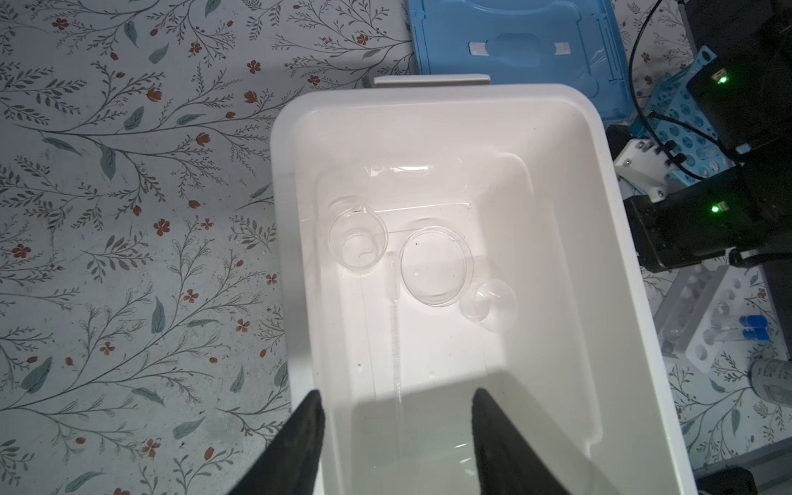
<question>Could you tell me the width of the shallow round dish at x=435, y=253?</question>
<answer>Around 0.093 m, I'd say.</answer>
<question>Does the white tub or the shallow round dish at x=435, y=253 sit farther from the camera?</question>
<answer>Probably the shallow round dish.</answer>
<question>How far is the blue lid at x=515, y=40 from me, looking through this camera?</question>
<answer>Roughly 0.417 m from the viewpoint.</answer>
